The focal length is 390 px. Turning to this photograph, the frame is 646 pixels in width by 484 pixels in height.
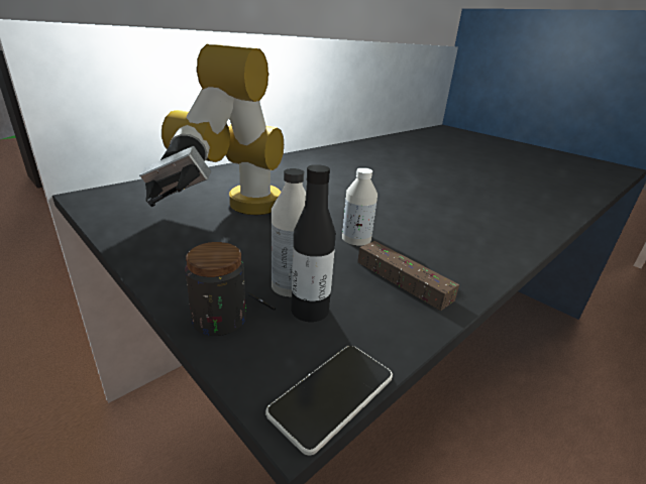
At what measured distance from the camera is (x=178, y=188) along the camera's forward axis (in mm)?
634

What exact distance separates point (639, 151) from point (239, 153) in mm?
1553

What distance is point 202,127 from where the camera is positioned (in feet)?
2.52

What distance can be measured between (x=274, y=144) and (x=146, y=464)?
0.97 metres

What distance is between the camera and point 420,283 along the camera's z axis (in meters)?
0.64

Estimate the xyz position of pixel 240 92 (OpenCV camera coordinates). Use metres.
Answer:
(-0.154, -0.280, 0.722)

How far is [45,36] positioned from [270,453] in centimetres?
93.6

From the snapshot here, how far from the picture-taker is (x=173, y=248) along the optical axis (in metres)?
0.75

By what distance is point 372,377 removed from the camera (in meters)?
0.49

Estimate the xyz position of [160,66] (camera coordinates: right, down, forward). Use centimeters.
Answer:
(-41.5, -45.1, 99.0)

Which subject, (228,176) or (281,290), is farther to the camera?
(228,176)

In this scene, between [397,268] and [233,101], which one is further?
[233,101]

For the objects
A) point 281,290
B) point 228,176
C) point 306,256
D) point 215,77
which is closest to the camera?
point 306,256

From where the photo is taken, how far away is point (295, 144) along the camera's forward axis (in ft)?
4.60

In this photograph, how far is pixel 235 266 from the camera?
1.674 ft

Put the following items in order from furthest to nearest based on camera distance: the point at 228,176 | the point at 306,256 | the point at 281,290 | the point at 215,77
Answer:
the point at 228,176
the point at 215,77
the point at 281,290
the point at 306,256

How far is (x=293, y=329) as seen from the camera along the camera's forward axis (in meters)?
0.57

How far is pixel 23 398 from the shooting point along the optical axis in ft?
4.17

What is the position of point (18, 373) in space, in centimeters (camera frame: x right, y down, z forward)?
(-106.9, 46.3, 135.7)

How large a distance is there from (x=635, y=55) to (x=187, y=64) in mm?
1578

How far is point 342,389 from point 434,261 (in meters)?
0.39

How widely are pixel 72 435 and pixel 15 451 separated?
0.14 metres
